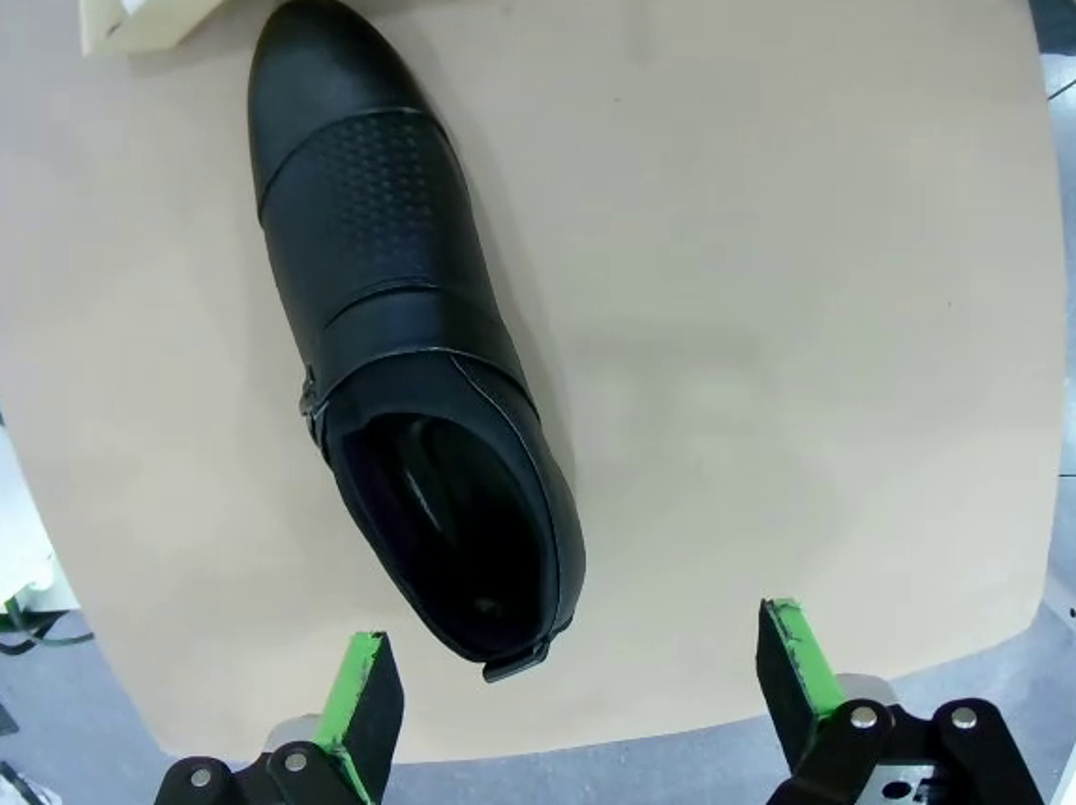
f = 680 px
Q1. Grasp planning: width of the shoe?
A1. 6.8cm.

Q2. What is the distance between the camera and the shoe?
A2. 19.3cm.

